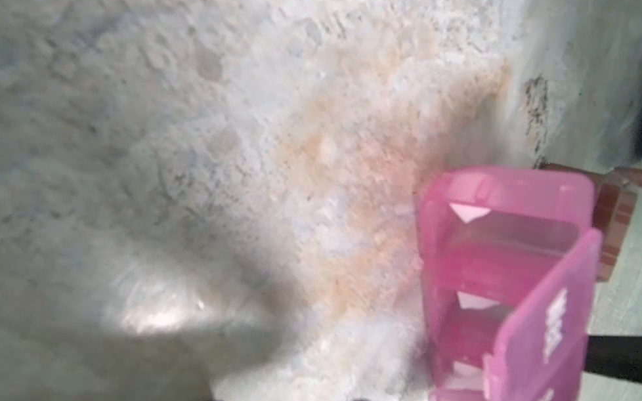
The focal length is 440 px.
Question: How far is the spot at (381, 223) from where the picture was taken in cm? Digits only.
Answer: 12.1

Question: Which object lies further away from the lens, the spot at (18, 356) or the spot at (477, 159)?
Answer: spot at (477, 159)

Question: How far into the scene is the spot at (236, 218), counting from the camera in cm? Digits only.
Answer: 8.9

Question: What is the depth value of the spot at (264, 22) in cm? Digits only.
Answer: 7.9

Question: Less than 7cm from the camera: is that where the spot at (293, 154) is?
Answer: No.

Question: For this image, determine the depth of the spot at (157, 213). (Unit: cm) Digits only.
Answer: 7.7

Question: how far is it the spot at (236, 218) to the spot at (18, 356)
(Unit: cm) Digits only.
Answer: 4.2

